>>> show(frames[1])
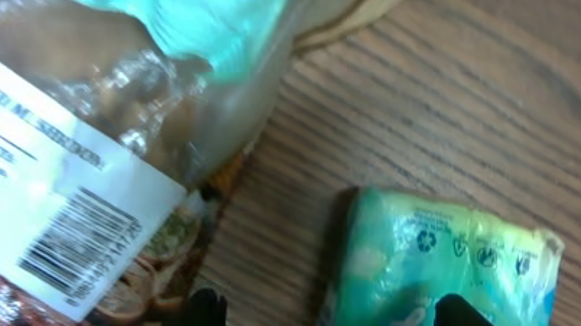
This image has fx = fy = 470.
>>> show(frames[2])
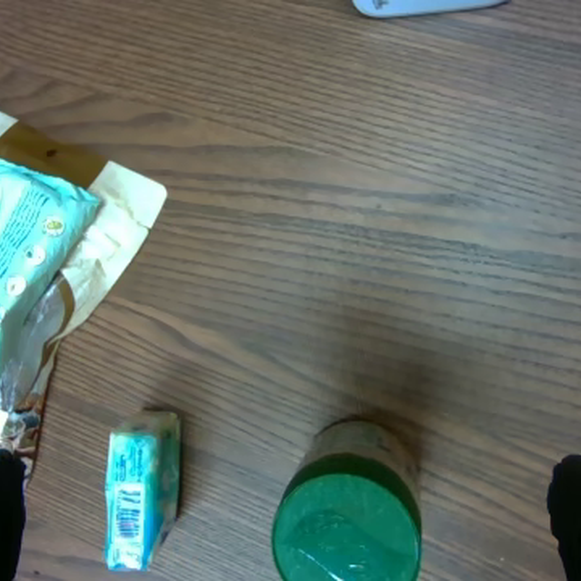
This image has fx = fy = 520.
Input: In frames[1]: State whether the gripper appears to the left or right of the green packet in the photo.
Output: Left
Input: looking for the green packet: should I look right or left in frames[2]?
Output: Left
